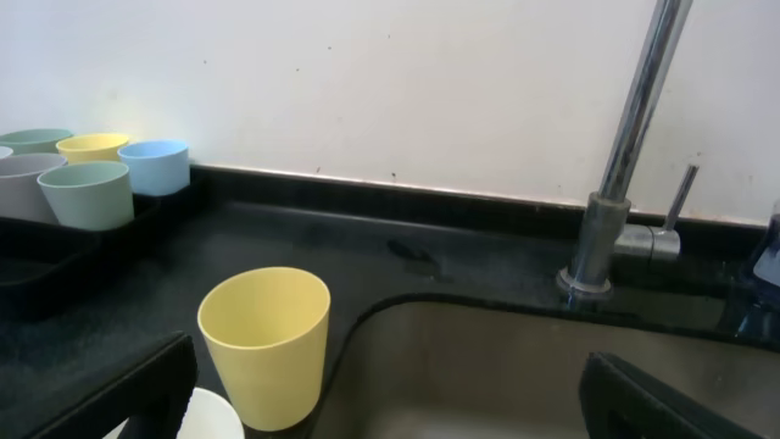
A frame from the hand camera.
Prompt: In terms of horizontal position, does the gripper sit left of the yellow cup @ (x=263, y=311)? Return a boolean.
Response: false

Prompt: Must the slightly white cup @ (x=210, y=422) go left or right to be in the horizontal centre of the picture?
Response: right

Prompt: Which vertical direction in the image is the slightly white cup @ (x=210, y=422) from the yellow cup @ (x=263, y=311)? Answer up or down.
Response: down

